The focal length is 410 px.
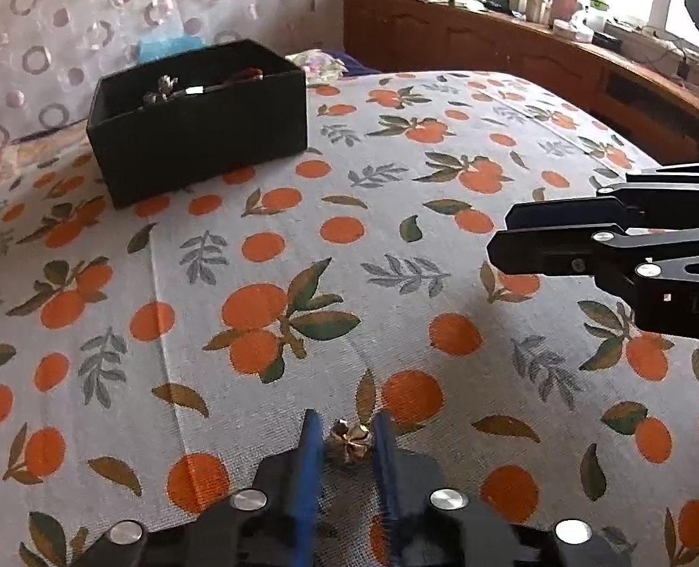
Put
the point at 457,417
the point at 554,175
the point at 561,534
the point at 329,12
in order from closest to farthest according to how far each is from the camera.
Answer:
the point at 561,534
the point at 457,417
the point at 554,175
the point at 329,12

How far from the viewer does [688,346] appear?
15.4cm

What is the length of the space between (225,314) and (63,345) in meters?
0.08

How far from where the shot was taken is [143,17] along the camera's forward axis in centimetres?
144.8

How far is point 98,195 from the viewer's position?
8.86 inches

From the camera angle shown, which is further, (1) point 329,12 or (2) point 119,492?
(1) point 329,12

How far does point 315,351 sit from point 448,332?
0.05 meters

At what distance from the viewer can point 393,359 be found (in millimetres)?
148

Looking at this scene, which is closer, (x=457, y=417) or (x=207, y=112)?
(x=457, y=417)

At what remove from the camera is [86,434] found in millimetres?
120

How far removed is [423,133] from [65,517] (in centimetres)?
30.2

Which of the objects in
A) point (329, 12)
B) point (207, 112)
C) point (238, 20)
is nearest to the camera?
point (207, 112)

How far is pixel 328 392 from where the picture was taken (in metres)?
0.14

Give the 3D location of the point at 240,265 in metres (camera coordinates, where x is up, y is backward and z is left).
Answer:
(0.009, -0.180, 0.049)

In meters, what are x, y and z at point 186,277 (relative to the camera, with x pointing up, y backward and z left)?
(0.004, -0.175, 0.074)

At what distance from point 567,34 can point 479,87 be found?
1116mm

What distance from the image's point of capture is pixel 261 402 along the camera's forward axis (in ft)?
0.44

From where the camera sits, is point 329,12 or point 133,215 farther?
point 329,12

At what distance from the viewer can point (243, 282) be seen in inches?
6.80

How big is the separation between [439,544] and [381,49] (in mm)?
2178

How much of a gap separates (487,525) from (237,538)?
0.05 m

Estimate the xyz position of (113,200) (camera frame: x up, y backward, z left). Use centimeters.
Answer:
(5.2, -20.7, 13.8)

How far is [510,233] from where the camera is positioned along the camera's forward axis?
14.8 cm
